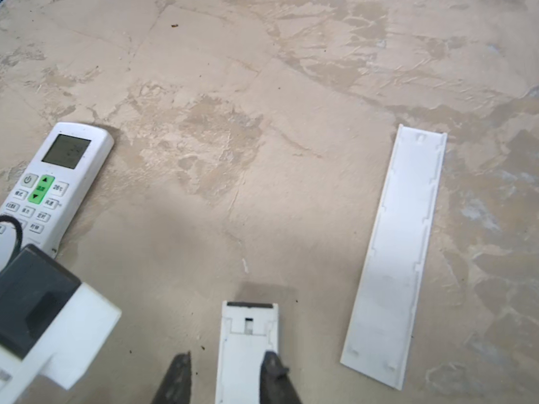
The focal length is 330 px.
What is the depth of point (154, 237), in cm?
22.7
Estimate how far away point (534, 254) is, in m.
0.176
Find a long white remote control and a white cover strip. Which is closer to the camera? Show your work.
Long white remote control: pixel (45, 199), depth: about 23.8 cm
White cover strip: pixel (376, 347), depth: about 16.9 cm
Comparison: 16.9 < 23.8
Closer to the camera: white cover strip
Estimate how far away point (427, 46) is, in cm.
25.6
